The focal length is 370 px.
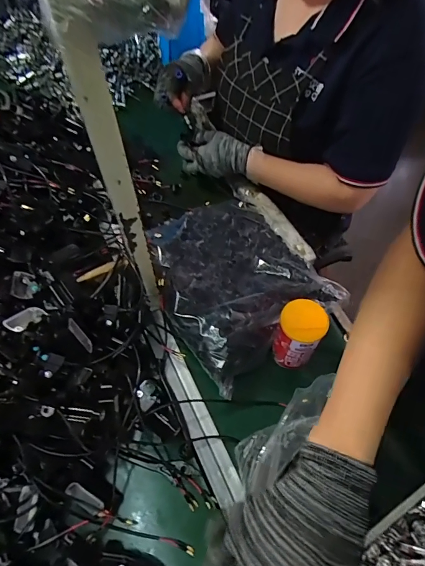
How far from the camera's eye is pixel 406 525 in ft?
1.281

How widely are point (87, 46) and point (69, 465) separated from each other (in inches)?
17.53

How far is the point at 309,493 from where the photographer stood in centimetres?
25.7

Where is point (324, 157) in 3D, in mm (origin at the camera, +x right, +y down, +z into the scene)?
(202, -217, 652)

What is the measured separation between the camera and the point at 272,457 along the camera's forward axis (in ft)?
1.467

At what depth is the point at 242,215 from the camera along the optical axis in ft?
2.201

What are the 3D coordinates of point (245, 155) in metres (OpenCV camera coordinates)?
(0.065, -0.225, 0.682)

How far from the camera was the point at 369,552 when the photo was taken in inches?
14.81

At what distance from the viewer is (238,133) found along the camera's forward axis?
72.7 centimetres

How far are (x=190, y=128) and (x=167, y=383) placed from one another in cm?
48.1

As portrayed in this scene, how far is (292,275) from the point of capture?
0.582m

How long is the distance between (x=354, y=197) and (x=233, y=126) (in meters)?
0.269

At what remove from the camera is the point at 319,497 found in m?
0.252

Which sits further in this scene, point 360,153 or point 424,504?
point 360,153

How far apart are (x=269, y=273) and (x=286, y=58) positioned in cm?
34.8

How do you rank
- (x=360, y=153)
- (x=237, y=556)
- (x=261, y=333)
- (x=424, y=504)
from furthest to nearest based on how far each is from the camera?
(x=360, y=153)
(x=261, y=333)
(x=424, y=504)
(x=237, y=556)

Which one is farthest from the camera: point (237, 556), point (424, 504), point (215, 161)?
point (215, 161)

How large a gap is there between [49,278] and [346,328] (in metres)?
0.457

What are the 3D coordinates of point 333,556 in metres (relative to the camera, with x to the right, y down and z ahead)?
(0.083, 0.185, 0.227)

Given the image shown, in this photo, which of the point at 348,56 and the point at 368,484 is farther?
the point at 348,56

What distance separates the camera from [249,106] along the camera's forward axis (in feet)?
2.250

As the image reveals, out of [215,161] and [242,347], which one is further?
[215,161]

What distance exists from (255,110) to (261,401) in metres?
0.501
